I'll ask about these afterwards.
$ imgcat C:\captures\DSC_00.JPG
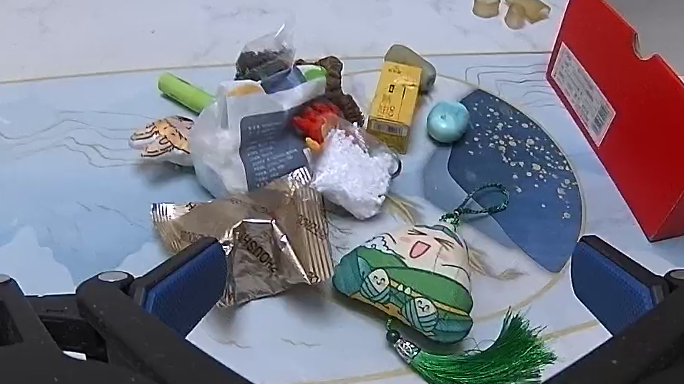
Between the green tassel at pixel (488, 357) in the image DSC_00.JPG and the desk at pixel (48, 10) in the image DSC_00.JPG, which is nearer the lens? green tassel
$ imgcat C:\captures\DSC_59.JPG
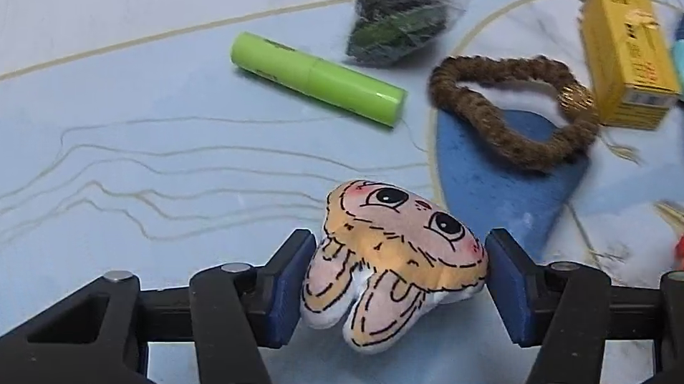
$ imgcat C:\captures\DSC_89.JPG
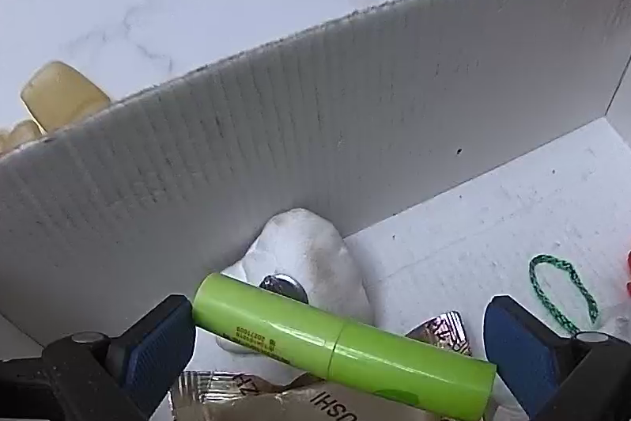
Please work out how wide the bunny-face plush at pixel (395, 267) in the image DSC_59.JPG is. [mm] 42
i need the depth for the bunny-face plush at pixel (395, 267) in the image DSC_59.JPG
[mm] 127
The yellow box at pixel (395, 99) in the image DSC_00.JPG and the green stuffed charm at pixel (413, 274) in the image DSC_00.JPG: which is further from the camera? yellow box
